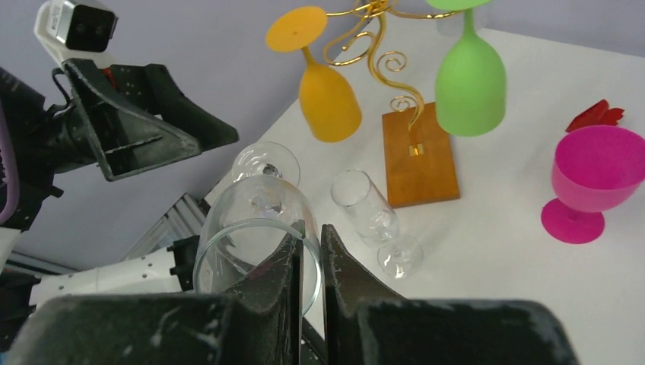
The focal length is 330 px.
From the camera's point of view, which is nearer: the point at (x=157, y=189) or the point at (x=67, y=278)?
the point at (x=67, y=278)
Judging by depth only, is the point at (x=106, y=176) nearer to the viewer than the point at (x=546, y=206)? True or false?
true
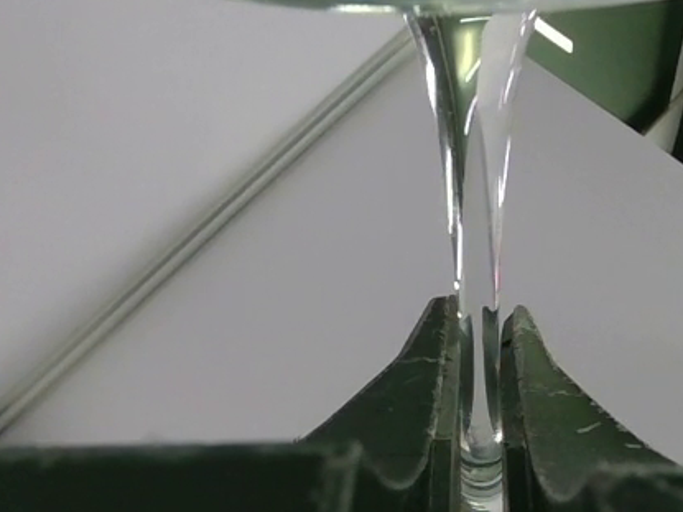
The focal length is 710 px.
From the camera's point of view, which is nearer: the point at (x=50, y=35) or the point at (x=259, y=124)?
the point at (x=50, y=35)
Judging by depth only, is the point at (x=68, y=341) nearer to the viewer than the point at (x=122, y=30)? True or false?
false
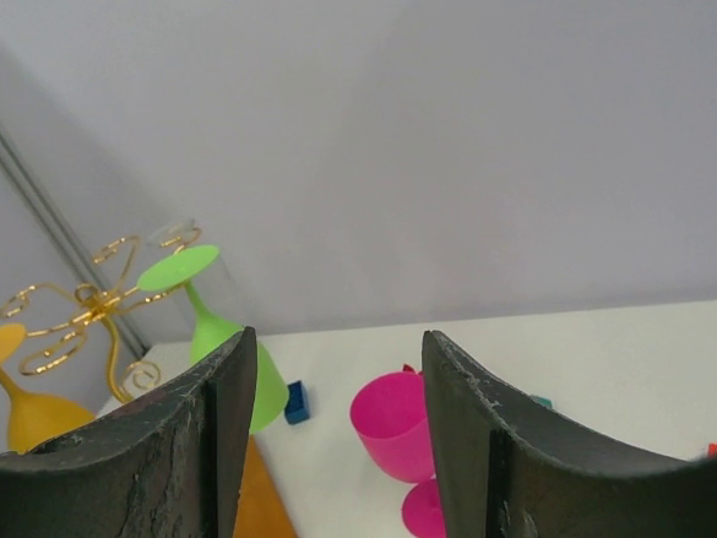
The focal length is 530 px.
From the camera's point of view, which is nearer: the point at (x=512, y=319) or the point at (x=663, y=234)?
the point at (x=663, y=234)
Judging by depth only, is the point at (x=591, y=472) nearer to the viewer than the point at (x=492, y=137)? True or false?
true
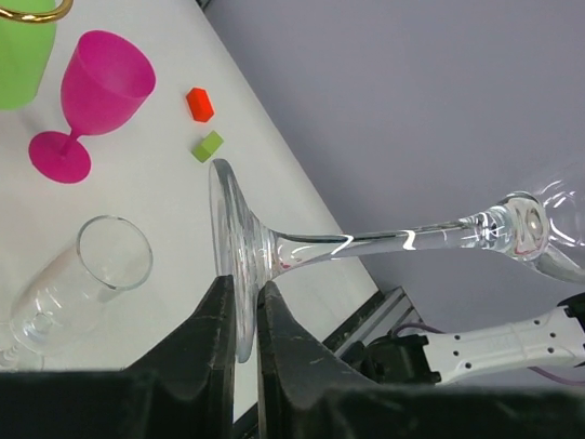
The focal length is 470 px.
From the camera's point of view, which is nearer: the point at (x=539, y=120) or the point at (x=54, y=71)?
the point at (x=54, y=71)
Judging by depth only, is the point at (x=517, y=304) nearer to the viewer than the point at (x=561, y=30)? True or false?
false
